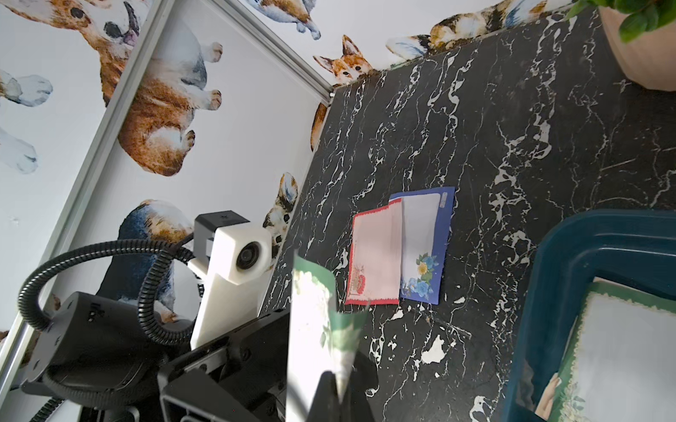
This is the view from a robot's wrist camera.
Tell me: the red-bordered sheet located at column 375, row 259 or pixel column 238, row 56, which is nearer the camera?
Closer: the red-bordered sheet located at column 375, row 259
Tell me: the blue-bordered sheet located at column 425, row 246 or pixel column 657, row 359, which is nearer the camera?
Closer: pixel column 657, row 359
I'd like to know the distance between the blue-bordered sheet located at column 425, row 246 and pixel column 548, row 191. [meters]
Approximately 0.169 meters.
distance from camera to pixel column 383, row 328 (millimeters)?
The depth is 449 millimeters.
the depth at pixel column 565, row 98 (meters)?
Roughly 0.364 meters.
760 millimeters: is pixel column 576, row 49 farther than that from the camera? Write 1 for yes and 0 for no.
0
